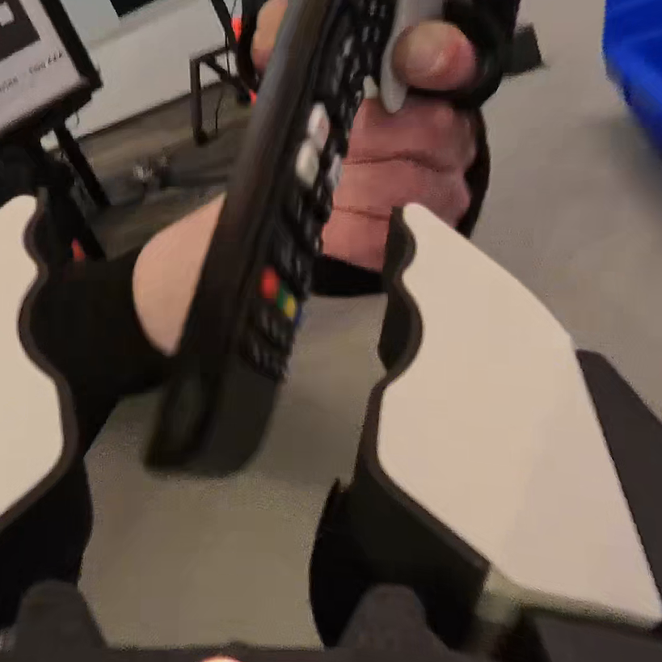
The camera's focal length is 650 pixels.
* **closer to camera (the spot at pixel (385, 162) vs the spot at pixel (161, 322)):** The spot at pixel (385, 162)
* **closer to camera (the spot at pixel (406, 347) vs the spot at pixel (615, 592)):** The spot at pixel (615, 592)
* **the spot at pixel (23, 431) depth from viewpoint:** 2.9 in
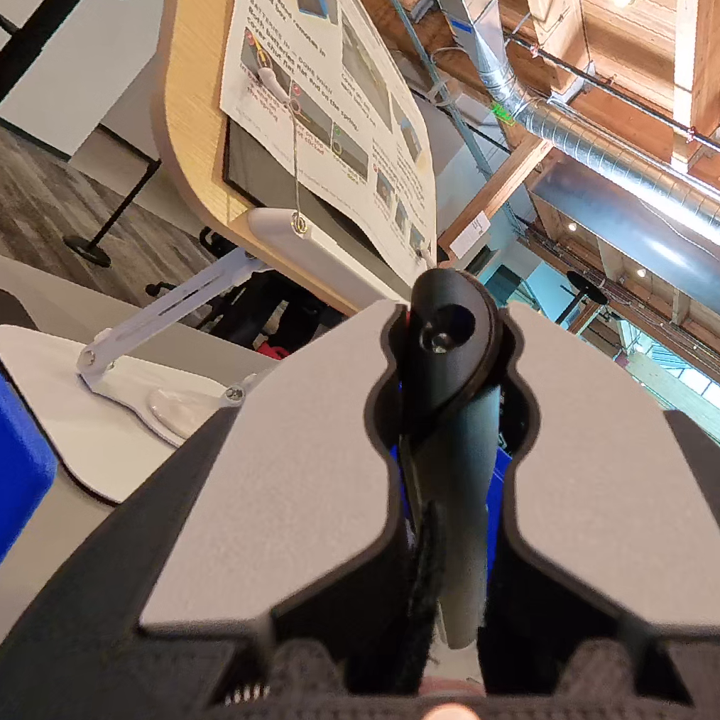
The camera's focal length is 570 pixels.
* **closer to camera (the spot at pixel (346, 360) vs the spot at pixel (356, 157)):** The spot at pixel (346, 360)
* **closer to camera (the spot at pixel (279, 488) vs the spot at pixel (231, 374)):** The spot at pixel (279, 488)
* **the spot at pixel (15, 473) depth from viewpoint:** 6.1 in
